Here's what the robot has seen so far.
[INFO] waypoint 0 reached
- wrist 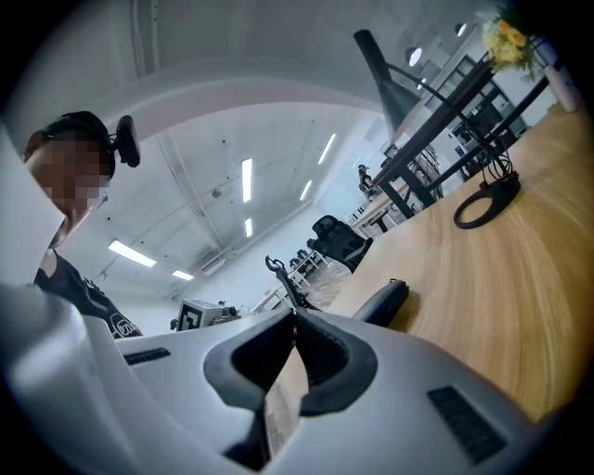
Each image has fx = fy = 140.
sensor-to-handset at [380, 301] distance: 0.24 m
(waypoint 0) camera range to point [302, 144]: 4.24 m
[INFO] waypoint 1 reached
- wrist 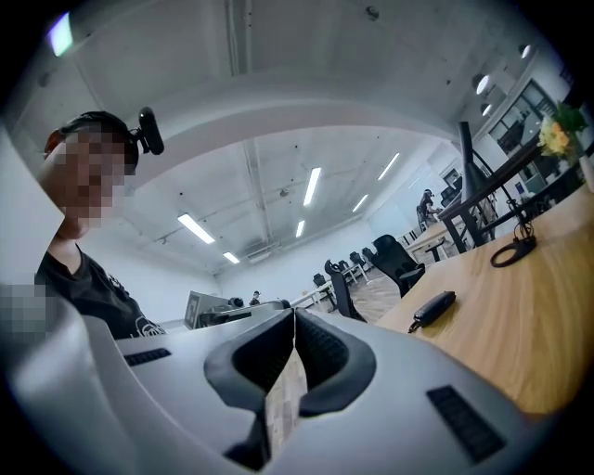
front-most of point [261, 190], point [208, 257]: point [261, 190]
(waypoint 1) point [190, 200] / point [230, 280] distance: 3.78 m
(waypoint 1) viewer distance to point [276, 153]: 2.71 m
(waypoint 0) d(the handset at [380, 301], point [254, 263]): 5.16 m
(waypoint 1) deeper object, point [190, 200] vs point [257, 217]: point [257, 217]
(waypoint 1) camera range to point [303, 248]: 5.65 m
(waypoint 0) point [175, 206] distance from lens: 2.35 m
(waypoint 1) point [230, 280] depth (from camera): 5.18 m
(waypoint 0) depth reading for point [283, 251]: 5.38 m
